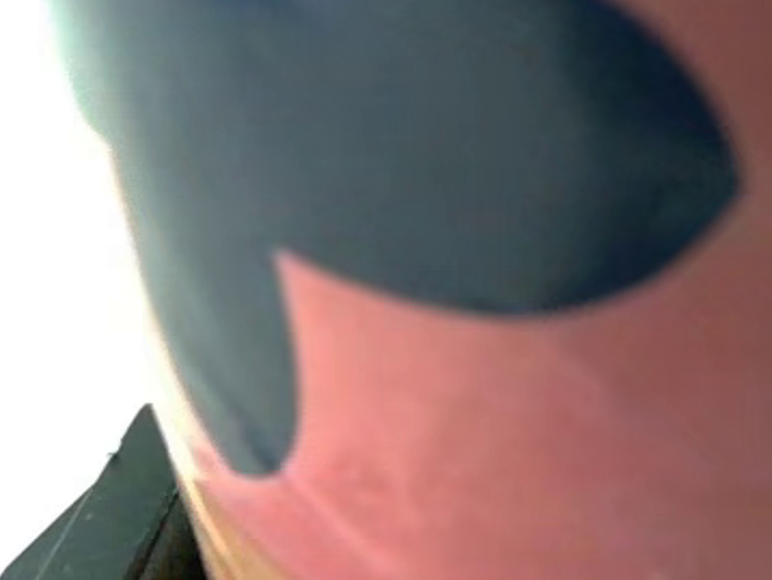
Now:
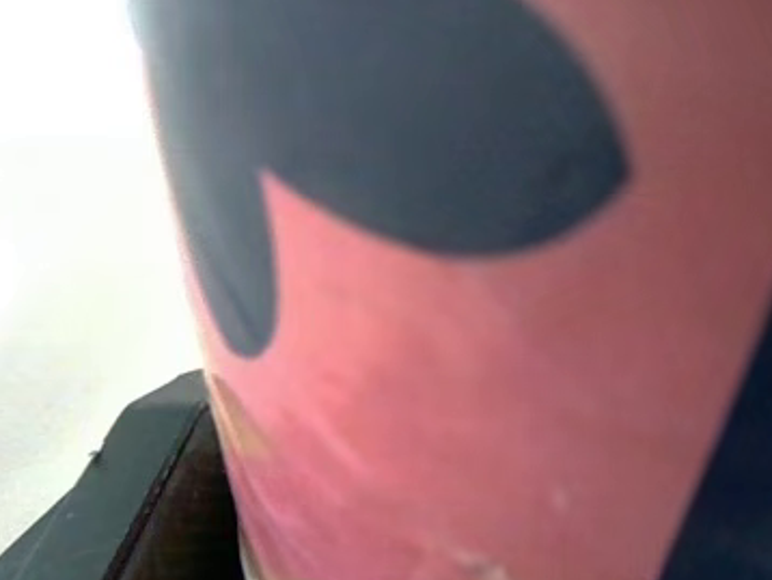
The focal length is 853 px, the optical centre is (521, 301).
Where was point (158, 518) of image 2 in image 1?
on the gripper
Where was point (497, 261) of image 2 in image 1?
moved
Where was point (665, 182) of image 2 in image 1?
moved
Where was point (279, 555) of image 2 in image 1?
on the gripper
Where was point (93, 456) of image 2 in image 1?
on the gripper
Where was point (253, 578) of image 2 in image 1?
on the gripper
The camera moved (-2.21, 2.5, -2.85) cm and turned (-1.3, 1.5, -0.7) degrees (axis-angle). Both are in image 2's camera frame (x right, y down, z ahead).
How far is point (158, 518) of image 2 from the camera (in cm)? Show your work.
Same point in image 1: it moves with the camera, so can't triangulate
Depth by eye ≈ 6.4 cm
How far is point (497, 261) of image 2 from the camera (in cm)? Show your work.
Same point in image 1: it moved, so can't triangulate
Depth by eye ≈ 4.5 cm
